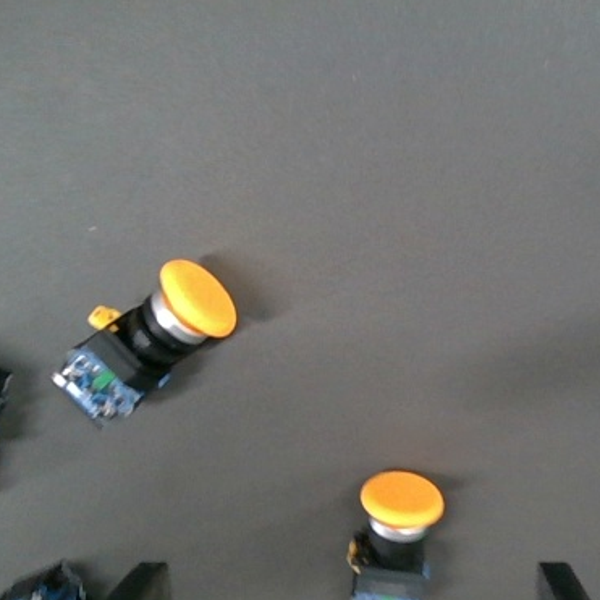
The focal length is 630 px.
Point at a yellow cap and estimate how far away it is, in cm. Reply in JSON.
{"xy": [201, 301], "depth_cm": 26.4}
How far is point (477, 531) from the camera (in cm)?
32.8
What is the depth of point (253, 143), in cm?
26.4
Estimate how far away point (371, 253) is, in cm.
27.9
